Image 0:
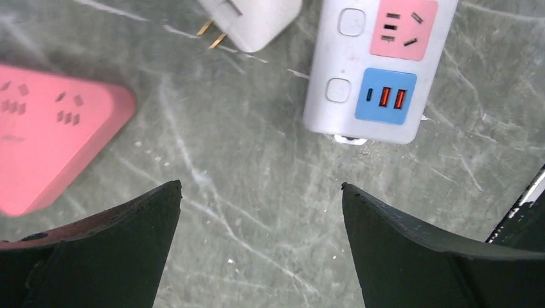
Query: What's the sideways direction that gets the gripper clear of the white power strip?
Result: left
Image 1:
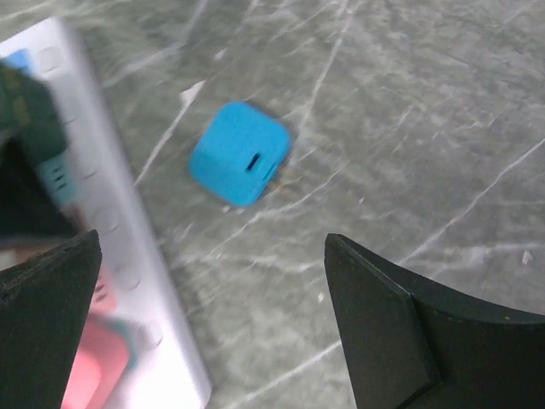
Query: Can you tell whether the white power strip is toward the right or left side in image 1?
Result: left
